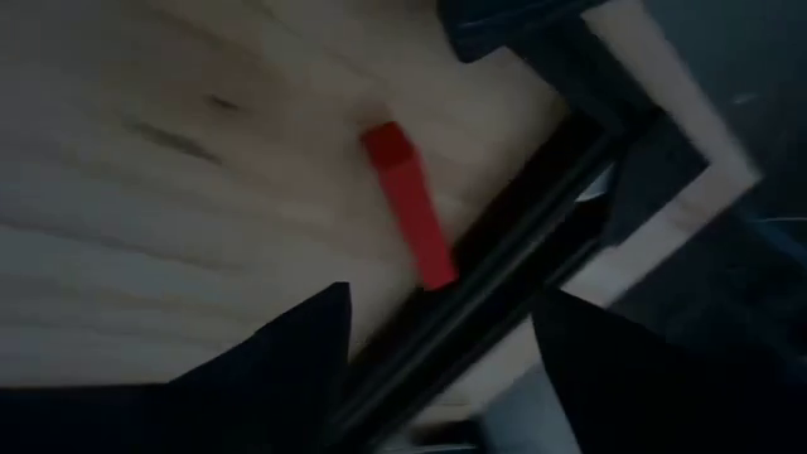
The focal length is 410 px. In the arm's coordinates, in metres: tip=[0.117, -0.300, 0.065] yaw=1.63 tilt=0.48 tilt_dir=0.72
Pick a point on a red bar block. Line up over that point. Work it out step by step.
Red bar block: pixel (391, 149)
Where the gripper would land: (389, 179)
Error right in the picture ≈ 0.003 m
Error up in the picture ≈ 0.009 m
Picture right, in the arm's axes = (cos(yaw), sin(yaw)) = (cos(1.63), sin(1.63)) = (-0.059, 0.998)
Picture up, in the arm's axes = (-sin(yaw), cos(yaw)) = (-0.998, -0.059)
Move = error right × picture right + error up × picture up = 0.003 × (-0.059, 0.998) + 0.009 × (-0.998, -0.059) = (-0.009, 0.002) m
Target = tip + move = (0.117, -0.300) + (-0.009, 0.002) = (0.108, -0.298) m
Length of the move = √((-0.009)² + 0.002²) = 0.009 m
Lined up before moving (within 0.02 m)? 0.009 < 0.02, so yes
